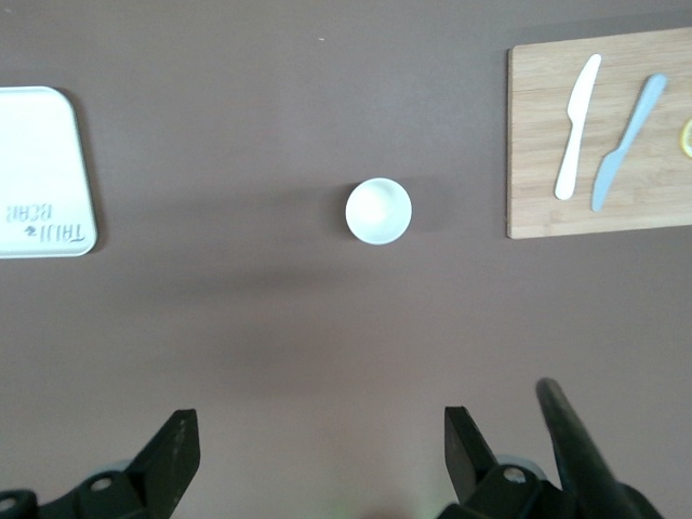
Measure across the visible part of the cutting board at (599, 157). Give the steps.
Physical size ≈ 23.6 cm
Edge pixels: (599, 38), (599, 231)
Size in pixels = 231 − 38 = 193 px
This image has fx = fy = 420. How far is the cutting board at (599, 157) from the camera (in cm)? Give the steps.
Depth = focal length × physical size ÷ size in pixels = 420 × 23.6 ÷ 193 = 51.4 cm
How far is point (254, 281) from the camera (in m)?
0.592
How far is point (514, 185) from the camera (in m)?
0.537
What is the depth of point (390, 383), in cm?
63.0
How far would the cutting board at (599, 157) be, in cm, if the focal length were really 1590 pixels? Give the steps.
Depth = focal length × physical size ÷ size in pixels = 1590 × 23.6 ÷ 193 = 194.4 cm
